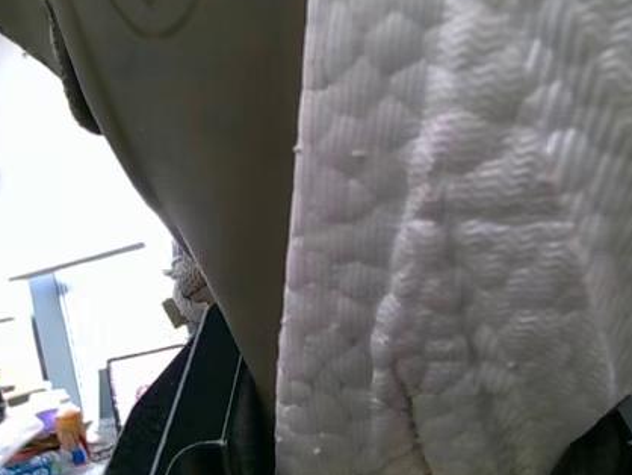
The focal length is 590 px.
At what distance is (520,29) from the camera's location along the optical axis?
58mm

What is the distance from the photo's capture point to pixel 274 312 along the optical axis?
0.217 ft

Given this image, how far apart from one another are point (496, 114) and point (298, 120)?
0.020 metres

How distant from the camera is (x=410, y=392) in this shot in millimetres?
60

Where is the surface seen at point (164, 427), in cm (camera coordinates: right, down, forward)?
(-1.7, 2.1, 6.6)

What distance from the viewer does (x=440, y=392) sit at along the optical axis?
0.193 ft

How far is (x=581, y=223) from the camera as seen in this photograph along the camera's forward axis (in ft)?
0.193

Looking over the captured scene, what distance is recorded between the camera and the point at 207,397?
6.8 centimetres

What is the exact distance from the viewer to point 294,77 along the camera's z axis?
0.205ft

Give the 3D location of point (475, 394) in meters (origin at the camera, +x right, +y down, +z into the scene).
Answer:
(0.016, 0.016, 0.059)

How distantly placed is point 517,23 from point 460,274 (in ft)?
0.082

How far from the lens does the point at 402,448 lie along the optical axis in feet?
0.210

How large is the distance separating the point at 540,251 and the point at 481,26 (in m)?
0.023

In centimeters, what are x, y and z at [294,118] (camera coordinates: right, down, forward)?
(-0.2, -1.2, 6.2)

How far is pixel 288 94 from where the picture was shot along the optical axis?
63 mm

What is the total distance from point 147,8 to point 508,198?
4.2 centimetres

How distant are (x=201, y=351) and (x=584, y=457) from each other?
48mm

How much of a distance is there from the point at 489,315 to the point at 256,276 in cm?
2.5
